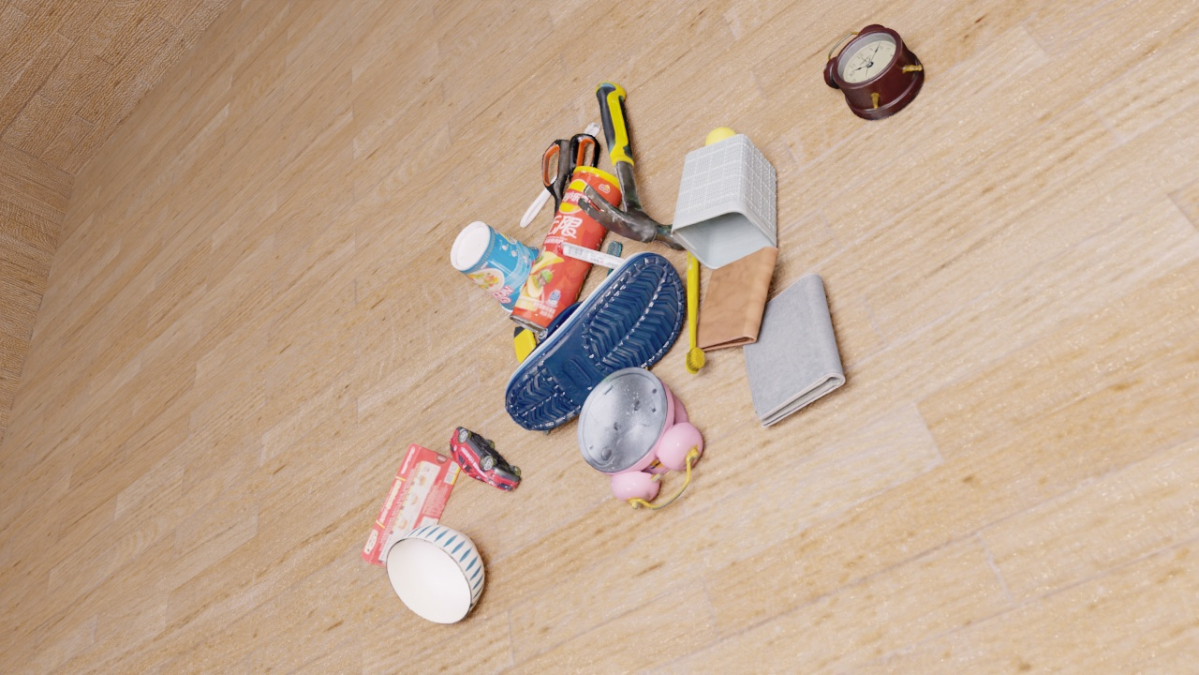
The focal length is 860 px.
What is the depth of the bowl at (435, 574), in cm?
99.7
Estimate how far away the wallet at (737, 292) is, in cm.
89.9
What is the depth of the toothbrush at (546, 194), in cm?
121.5
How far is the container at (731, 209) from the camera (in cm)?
94.0
